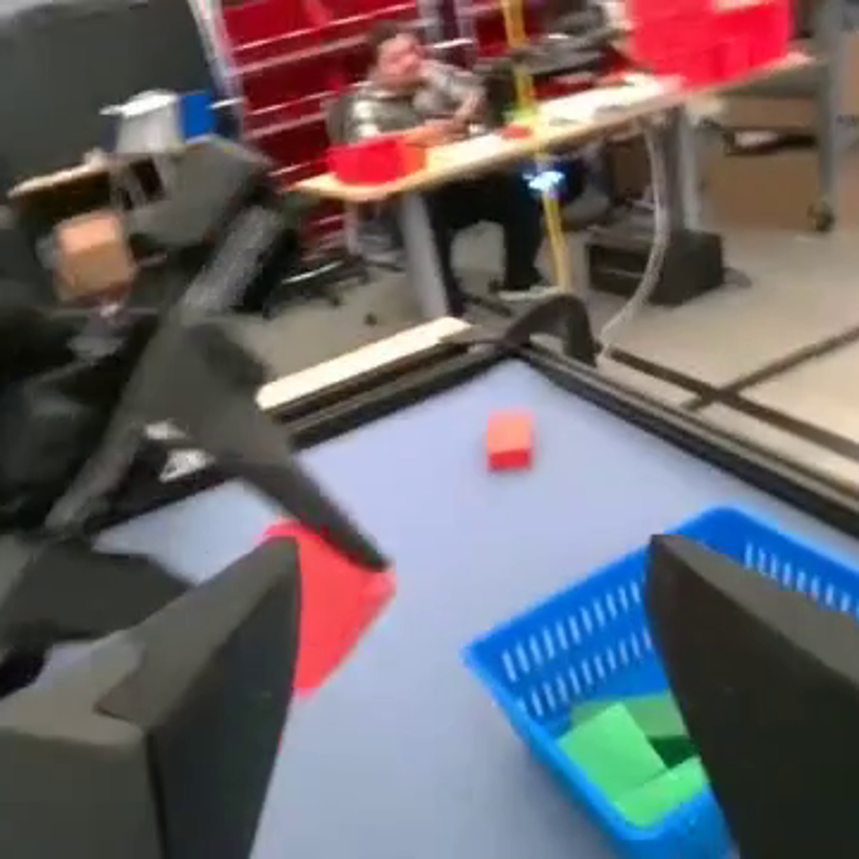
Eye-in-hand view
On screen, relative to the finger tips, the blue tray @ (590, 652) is lower.
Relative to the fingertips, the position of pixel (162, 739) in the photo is lower.
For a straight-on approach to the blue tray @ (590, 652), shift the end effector 7.5 cm right and 15.8 cm down.
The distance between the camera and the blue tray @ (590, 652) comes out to 34.6 cm.
